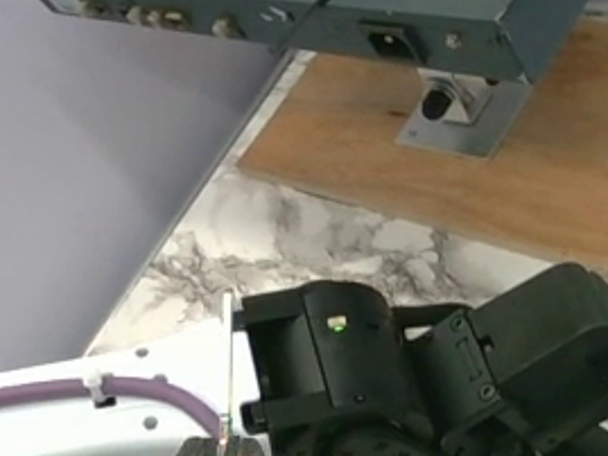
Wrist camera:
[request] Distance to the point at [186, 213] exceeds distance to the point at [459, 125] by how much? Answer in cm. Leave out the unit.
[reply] 15.0
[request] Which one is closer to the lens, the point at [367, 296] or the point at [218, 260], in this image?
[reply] point at [367, 296]
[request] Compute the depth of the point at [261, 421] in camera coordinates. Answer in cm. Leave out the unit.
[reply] 31.8
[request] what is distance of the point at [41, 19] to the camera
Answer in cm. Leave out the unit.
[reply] 83.9
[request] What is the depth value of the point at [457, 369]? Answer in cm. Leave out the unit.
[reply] 36.2
